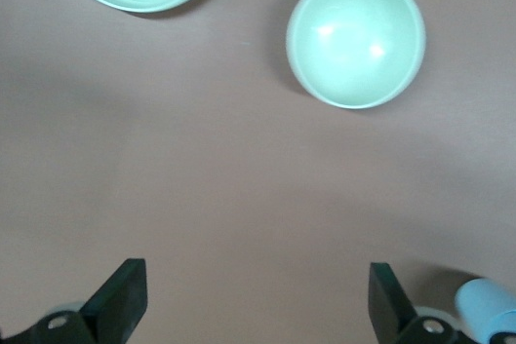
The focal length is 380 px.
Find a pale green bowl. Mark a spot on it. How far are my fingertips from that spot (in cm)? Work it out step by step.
Where the fingertips would meet: at (258, 282), depth: about 16.4 cm
Pale green bowl: at (355, 27), depth: about 42.2 cm
Forward = object depth - fingertip depth = 42.2 - 16.4 = 25.8 cm
Right of the fingertips: about 9.2 cm
Down from the fingertips: about -18.7 cm
Distance = sqrt(forward^2 + right^2 + down^2) = sqrt(25.8^2 + 9.2^2 + (-18.7)^2) = 33.2 cm
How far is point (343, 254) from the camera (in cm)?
48.1
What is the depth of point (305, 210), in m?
0.47
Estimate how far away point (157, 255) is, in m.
0.48
